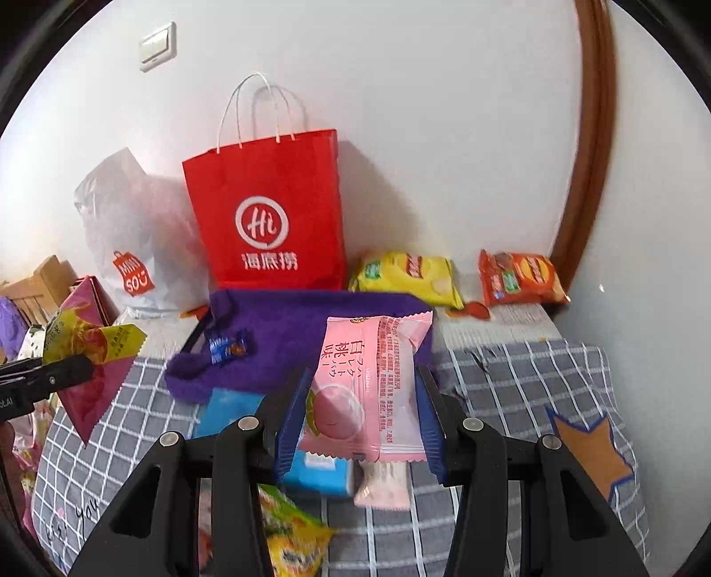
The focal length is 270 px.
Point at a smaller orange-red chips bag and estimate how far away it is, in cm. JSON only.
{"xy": [512, 277], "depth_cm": 44.7}
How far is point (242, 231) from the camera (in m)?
0.376
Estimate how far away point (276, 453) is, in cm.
6.7
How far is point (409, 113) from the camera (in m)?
0.351
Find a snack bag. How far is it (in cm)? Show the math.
Location: (425, 277)
Edges: (358, 272), (453, 283)
Size in pixels = √((453 - 358)² + (283 - 272)²) = 96 px
Physical size ≈ 16.3 cm
Distance = focal length × physical size / size in pixels = 270 × 16.3 / 96 = 45.8 cm
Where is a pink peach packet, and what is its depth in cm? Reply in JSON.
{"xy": [361, 403], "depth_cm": 10.3}
